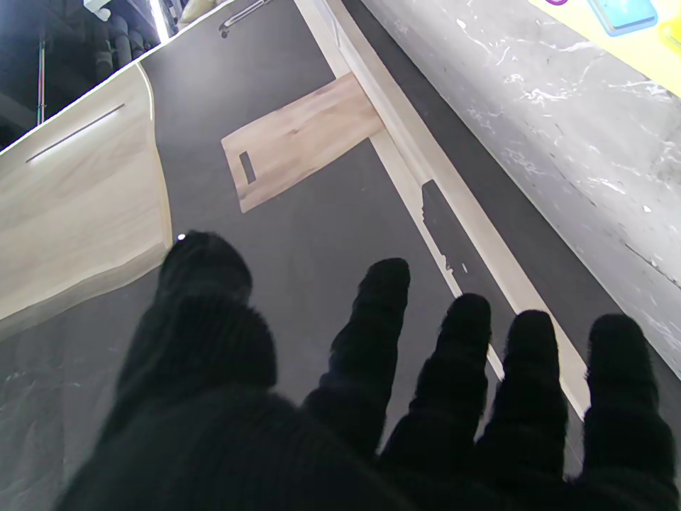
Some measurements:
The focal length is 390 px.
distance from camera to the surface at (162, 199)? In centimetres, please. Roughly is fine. 79
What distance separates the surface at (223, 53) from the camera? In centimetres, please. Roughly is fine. 92
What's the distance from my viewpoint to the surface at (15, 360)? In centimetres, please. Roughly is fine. 76
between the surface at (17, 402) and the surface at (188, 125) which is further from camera surface at (188, 125)
